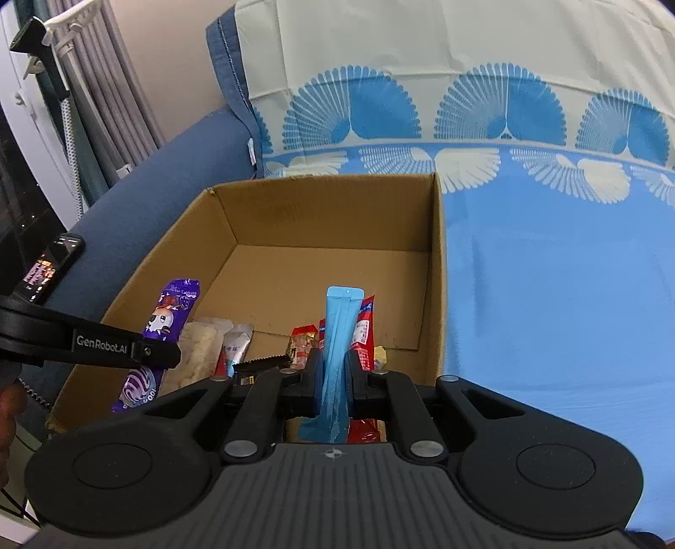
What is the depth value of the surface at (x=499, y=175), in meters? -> It's about 0.472 meters away.
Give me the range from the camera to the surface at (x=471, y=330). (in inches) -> Maybe 12.0 inches.
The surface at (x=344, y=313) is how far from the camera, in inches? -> It's about 6.0 inches away.
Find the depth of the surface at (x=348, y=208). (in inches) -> Close to 13.5 inches.
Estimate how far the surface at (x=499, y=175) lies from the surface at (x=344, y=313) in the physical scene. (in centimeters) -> That's roughly 46.9 centimeters.
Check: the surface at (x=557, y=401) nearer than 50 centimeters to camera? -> Yes
